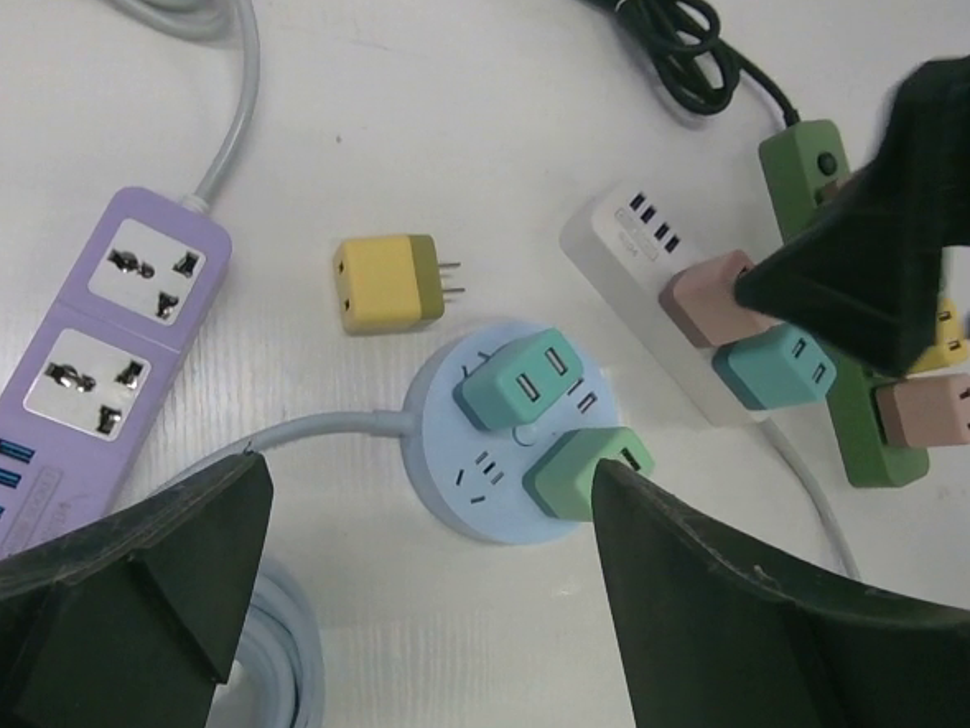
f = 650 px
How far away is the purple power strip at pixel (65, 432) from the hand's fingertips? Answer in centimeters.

About 16.2 centimeters from the purple power strip at pixel (65, 432).

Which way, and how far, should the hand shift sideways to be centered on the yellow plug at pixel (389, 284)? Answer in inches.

Approximately 1.0 inches to the left.

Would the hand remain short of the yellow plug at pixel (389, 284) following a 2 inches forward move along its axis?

yes

